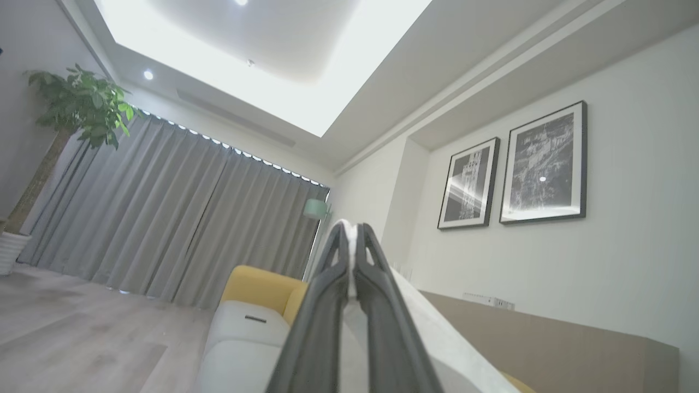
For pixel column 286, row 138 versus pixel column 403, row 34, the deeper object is pixel column 286, row 138.
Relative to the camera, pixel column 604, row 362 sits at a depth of 705 mm.
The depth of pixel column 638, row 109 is 1086 mm.
